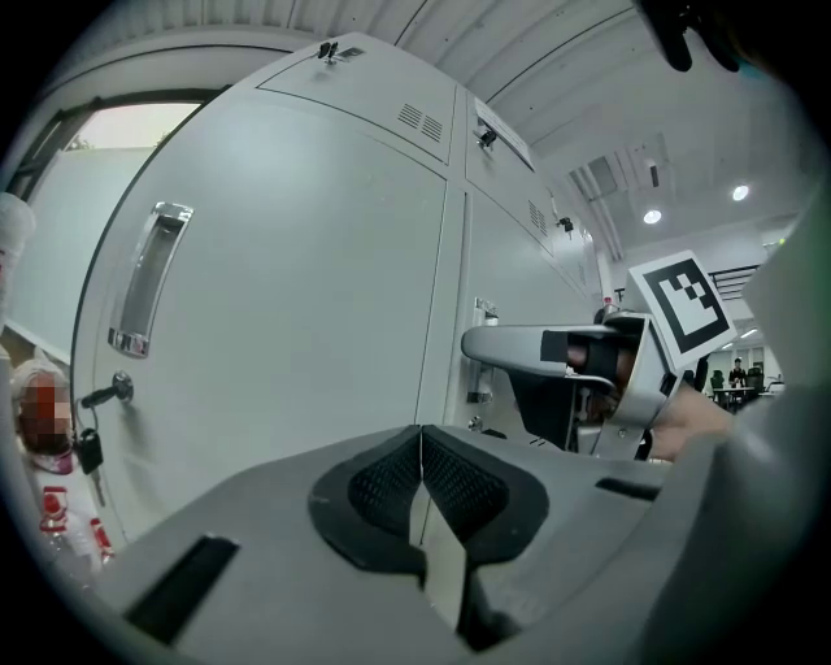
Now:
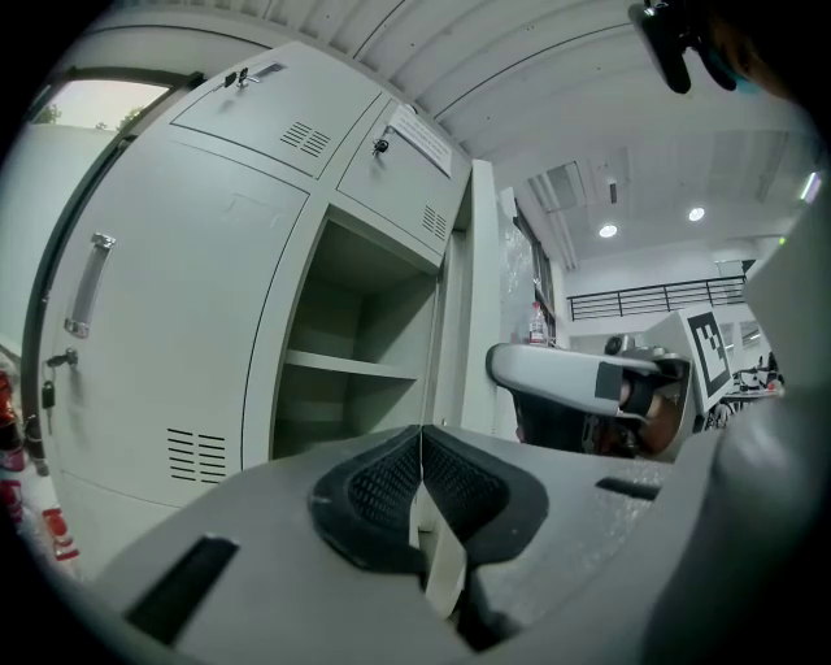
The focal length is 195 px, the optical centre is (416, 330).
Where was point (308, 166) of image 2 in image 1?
[435, 151]
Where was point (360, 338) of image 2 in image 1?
hidden
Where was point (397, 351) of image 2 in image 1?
hidden
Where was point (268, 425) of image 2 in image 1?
hidden
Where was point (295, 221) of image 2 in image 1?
[442, 208]
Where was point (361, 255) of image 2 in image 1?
hidden
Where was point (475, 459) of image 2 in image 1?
on the gripper
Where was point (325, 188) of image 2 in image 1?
[456, 176]
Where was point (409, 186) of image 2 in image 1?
[512, 180]
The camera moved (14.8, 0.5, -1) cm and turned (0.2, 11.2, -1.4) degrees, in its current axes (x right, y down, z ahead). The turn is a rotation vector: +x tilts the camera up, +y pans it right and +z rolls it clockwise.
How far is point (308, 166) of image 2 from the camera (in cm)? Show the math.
Match in image 1: (435, 151)
Lens distortion: too large to triangulate
Depth ~ 21.5 cm
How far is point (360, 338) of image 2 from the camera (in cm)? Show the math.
Match in image 1: hidden, so can't triangulate
Depth ~ 64.5 cm
